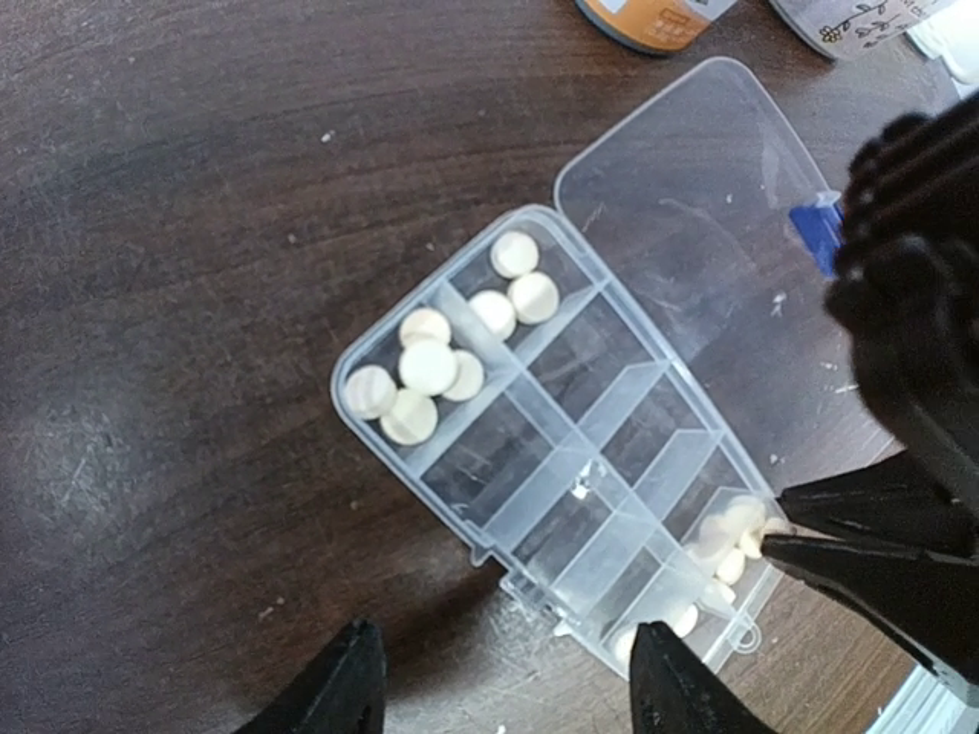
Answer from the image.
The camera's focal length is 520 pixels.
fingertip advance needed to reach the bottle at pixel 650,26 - 11 cm.
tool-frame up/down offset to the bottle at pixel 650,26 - Up: 14 cm.
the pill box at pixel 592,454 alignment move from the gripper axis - Right: 2 cm, up: 2 cm.
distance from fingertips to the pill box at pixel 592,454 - 5 cm.
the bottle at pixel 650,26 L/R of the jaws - Right.
